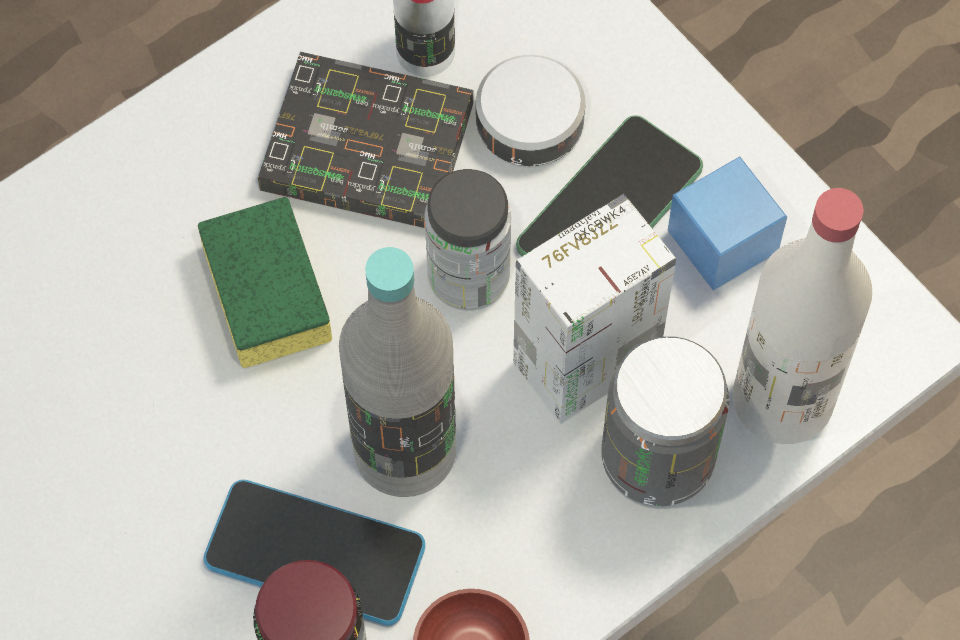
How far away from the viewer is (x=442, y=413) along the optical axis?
5.219 ft

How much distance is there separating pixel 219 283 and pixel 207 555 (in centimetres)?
20.4

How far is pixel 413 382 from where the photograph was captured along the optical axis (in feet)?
4.993

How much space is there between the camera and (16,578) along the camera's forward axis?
1672 millimetres

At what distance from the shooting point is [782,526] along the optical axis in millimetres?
2352

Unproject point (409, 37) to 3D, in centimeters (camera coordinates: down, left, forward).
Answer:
(-21.8, 5.5, 179.8)

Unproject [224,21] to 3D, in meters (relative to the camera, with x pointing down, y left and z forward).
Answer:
(-0.334, 0.286, 2.606)

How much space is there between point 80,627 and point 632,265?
471 millimetres

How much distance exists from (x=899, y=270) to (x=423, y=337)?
448 mm

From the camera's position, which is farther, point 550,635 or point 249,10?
point 249,10

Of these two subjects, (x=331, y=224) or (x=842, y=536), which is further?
(x=842, y=536)

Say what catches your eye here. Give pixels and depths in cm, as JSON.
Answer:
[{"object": "can", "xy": [530, 110], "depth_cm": 179.3}]

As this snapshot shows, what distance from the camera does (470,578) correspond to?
1.671 metres

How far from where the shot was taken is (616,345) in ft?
5.430

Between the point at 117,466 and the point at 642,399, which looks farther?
the point at 117,466

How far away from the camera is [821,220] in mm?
1453

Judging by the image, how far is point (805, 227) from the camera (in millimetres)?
1789

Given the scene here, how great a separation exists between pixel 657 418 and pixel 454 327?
22.9 centimetres
